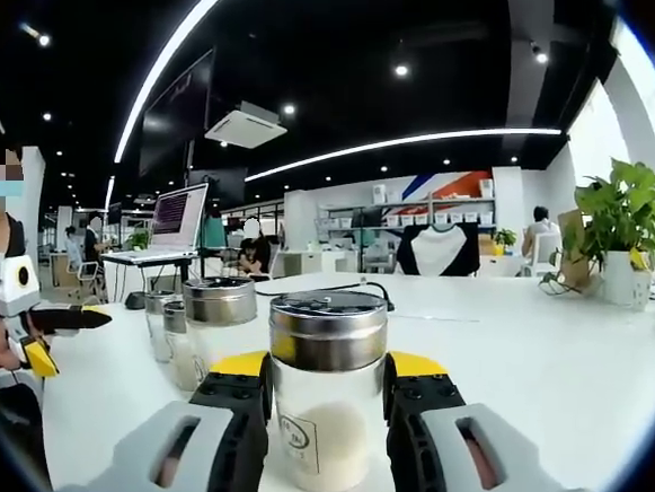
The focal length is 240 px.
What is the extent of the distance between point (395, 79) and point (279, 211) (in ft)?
14.356

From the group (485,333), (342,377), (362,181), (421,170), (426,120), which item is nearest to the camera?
(342,377)

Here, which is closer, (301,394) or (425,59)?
(301,394)

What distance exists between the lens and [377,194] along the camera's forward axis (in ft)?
17.664

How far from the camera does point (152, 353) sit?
9.27 inches

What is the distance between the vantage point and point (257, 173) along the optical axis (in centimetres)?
524.4

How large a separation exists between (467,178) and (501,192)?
0.861 meters

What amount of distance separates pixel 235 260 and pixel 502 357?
2.595 metres

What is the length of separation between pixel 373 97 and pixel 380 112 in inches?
15.75

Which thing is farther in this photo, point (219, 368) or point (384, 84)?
point (384, 84)

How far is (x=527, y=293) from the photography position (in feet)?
1.620

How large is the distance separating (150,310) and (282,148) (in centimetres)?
483.9

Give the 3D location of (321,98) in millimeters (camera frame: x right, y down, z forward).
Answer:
(-83, -2149, 3004)

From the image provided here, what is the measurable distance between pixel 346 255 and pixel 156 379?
156.45 inches

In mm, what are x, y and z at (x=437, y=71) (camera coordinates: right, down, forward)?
(1355, -2144, 2107)

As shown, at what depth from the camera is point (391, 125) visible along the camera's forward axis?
3.646 meters

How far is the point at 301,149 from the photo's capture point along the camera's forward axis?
15.109 ft

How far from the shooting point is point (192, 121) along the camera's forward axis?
59.3 centimetres

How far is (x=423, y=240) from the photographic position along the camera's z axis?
1.166 metres

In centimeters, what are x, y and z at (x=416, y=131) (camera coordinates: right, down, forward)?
(160.5, -206.8, 373.3)

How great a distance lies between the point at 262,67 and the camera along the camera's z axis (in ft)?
7.348

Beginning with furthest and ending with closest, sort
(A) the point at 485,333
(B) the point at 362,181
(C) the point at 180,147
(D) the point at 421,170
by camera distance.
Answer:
1. (B) the point at 362,181
2. (D) the point at 421,170
3. (C) the point at 180,147
4. (A) the point at 485,333

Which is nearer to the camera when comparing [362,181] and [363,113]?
[363,113]
